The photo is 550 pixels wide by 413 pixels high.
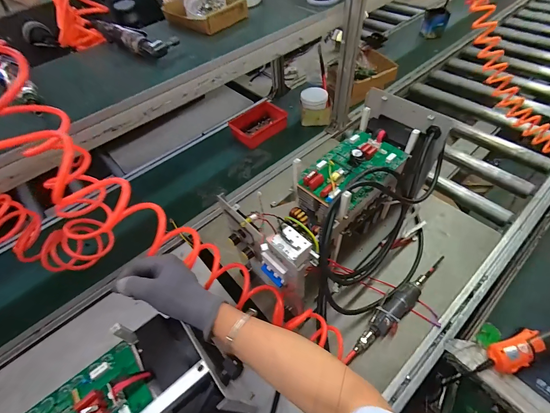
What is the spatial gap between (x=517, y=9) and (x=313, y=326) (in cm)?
225.6

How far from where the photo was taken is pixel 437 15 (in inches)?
56.56

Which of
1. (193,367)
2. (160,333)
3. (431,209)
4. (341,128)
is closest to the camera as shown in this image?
(193,367)

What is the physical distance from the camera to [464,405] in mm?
805

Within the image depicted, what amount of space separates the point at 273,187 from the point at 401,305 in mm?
507

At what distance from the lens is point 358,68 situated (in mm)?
1161

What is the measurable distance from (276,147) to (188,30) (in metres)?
0.452

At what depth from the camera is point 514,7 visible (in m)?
1.733

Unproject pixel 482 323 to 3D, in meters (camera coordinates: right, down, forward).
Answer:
(0.449, 0.252, 0.598)

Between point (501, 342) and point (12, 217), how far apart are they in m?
0.934

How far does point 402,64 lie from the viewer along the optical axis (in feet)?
4.997

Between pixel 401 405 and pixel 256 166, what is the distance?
2.490ft

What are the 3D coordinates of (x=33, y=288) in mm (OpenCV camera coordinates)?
(-630, 215, 719)

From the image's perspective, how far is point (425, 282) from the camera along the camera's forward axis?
0.673 metres

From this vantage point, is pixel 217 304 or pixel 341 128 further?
pixel 341 128

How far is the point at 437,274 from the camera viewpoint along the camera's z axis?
69.2 cm

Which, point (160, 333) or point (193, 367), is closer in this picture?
point (193, 367)

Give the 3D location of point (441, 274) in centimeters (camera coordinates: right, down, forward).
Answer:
(41.4, 16.9, 69.0)

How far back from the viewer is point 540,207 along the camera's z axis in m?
0.794

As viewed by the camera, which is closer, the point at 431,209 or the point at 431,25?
the point at 431,209

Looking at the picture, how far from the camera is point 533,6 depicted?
1738mm

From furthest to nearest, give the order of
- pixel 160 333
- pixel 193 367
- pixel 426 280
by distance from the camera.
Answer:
pixel 426 280 > pixel 160 333 > pixel 193 367

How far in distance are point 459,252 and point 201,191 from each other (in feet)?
2.473
